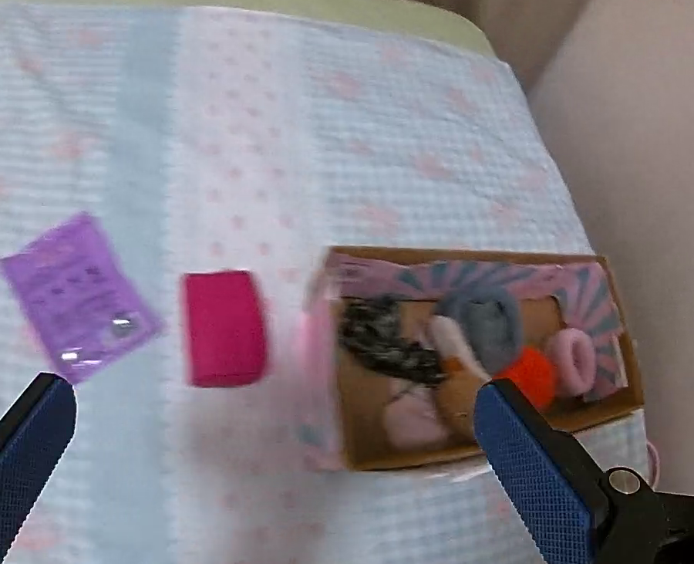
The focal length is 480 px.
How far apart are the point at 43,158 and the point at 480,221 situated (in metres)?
0.529

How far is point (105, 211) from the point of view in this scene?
17.60 inches

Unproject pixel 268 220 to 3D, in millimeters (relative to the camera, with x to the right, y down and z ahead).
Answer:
(-82, -65, 494)

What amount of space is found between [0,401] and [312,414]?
28.8 cm

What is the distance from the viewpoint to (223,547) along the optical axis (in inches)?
13.88

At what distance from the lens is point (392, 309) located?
43.2cm

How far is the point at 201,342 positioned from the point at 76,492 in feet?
0.587

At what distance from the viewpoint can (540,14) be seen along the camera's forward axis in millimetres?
747

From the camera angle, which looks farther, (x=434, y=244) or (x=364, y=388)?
(x=434, y=244)

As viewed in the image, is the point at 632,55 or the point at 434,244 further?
the point at 632,55

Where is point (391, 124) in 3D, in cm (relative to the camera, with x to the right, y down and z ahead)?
(6.2, -20.5, 60.0)

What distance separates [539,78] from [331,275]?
77.7 centimetres

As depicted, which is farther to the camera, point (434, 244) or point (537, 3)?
point (537, 3)

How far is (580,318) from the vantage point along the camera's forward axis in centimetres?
48.3

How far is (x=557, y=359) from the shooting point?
0.469 meters

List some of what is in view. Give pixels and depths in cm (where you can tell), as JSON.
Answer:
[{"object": "magenta block", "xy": [224, 340], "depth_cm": 39.6}, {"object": "cardboard box", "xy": [613, 400], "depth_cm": 42.7}, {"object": "pink ring", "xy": [574, 361]}, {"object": "purple packet", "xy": [80, 298], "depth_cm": 40.4}]

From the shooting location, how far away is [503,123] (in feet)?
2.197

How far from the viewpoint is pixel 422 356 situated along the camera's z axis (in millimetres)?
421
